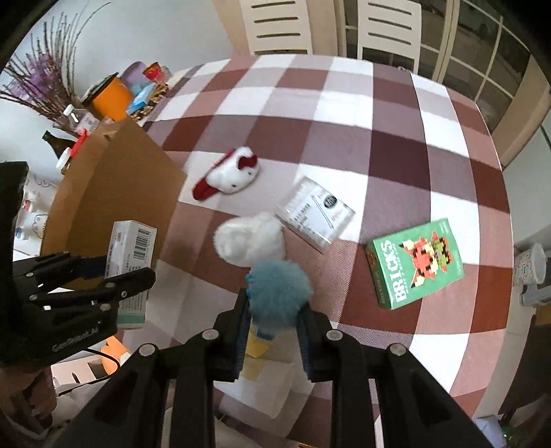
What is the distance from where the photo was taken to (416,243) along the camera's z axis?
0.558ft

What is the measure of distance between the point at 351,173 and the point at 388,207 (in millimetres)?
63

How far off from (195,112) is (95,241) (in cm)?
31.6

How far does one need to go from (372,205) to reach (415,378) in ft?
0.689

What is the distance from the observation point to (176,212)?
0.934 feet

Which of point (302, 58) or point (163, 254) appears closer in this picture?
point (163, 254)

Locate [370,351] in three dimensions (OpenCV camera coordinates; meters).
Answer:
(0.040, 0.046, 0.071)

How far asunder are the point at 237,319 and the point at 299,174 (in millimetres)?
212

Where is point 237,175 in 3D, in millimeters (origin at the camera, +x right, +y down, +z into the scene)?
(-39, -73, 239)

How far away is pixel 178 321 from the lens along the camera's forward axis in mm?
237

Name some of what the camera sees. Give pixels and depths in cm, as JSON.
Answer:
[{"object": "checked tablecloth", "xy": [344, 114], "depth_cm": 27.4}, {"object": "fluffy blue pompom", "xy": [279, 293], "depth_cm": 9.4}]

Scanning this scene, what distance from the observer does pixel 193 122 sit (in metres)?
0.342

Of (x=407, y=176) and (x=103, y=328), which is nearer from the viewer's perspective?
(x=103, y=328)

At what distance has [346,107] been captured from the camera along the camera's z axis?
27.8 cm

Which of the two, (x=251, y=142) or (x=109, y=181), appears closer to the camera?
(x=109, y=181)

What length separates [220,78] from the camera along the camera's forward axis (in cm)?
38.0

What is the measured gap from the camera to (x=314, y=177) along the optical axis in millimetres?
253

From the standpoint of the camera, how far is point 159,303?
0.250 meters
